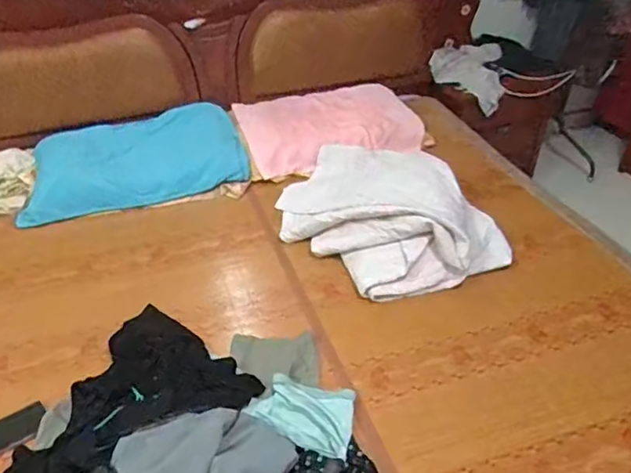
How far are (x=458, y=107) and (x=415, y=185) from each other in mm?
791

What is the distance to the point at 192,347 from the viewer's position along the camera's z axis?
1.244m

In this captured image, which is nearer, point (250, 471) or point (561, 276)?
point (250, 471)

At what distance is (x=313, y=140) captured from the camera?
1853mm

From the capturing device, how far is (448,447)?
3.552 ft

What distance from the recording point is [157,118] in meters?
1.887

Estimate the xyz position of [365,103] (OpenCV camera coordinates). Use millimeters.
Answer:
(174, -466, 1962)

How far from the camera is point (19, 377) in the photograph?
116.0 cm

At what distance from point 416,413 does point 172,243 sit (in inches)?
32.04

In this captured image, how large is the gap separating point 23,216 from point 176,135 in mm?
548

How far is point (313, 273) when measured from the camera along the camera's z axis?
1.439 m

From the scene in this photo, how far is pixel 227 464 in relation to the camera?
3.029ft

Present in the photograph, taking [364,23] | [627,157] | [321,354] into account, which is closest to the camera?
[321,354]

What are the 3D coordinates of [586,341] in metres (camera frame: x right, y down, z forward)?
(0.599, 0.234, 1.272)

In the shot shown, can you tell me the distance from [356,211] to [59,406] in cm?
84.3

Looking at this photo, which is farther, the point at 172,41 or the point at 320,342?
the point at 172,41

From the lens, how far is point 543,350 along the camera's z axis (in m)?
1.259

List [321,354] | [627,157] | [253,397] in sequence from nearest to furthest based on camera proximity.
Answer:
[253,397] → [321,354] → [627,157]

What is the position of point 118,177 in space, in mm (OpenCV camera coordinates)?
(-612, -184, 1692)

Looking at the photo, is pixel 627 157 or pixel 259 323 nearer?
pixel 259 323

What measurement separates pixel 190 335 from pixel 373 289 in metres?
0.454

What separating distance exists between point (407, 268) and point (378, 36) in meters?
1.072

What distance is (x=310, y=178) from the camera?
175.4 centimetres
